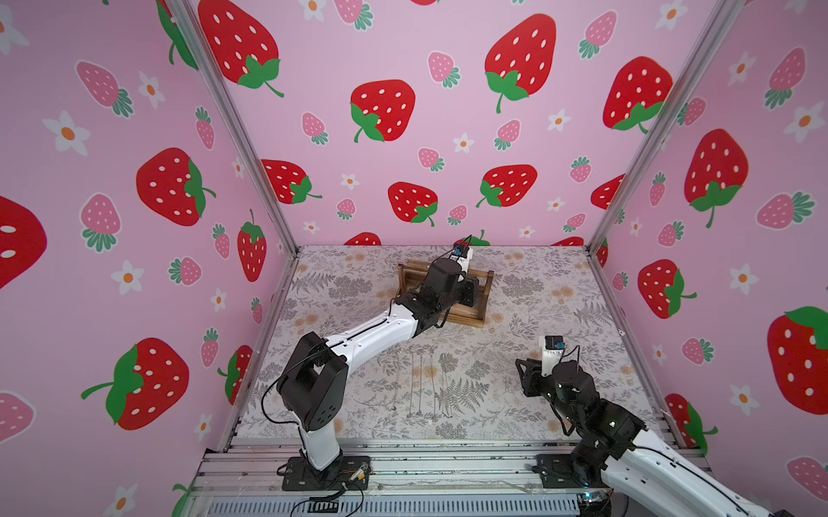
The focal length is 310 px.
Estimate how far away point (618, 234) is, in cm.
111.8
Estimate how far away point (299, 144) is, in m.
0.951
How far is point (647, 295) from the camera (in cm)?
97.0
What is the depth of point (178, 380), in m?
0.698
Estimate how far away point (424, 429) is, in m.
0.821
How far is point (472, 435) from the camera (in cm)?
81.3
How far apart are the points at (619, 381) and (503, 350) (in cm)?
33.2
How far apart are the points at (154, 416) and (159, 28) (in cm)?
81.0
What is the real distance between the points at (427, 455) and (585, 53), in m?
1.079
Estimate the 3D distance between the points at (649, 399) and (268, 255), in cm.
126.6
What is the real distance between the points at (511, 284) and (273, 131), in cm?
90.5
